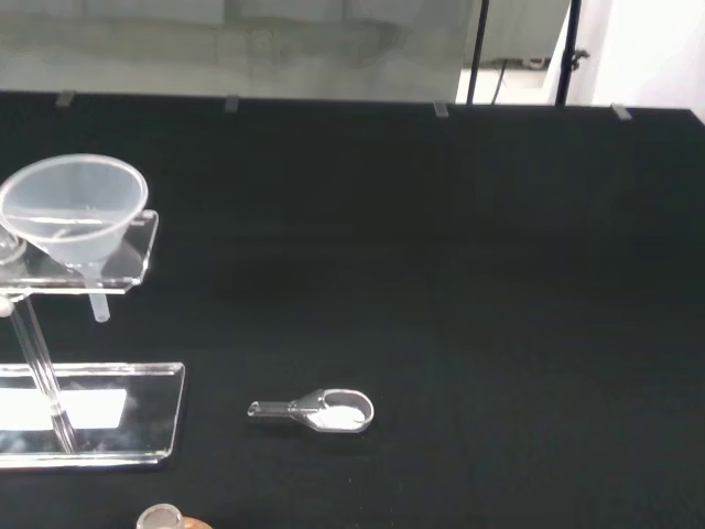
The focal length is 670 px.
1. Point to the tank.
not visible
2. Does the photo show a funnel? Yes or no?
yes
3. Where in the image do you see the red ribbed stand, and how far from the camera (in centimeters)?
no red ribbed stand in view
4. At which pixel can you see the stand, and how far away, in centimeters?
(44, 375), 52.6 cm
